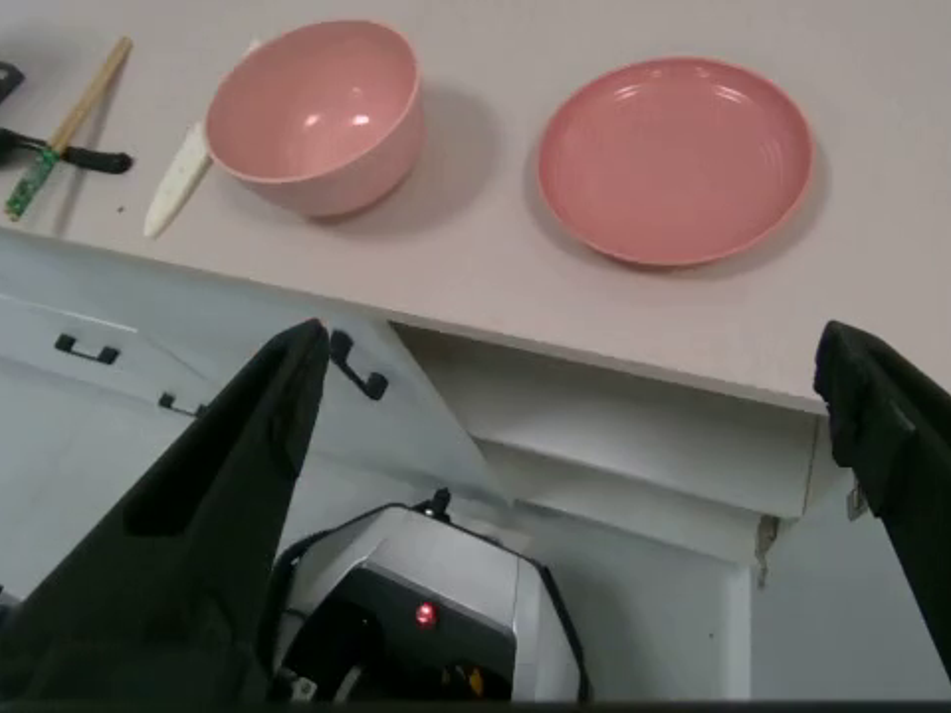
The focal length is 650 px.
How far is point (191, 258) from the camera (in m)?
0.468
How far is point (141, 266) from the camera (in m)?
0.502
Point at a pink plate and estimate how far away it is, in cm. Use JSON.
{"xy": [678, 139], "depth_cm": 43.4}
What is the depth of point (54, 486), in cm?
133.8
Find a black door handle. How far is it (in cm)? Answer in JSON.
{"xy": [373, 385], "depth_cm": 58.3}
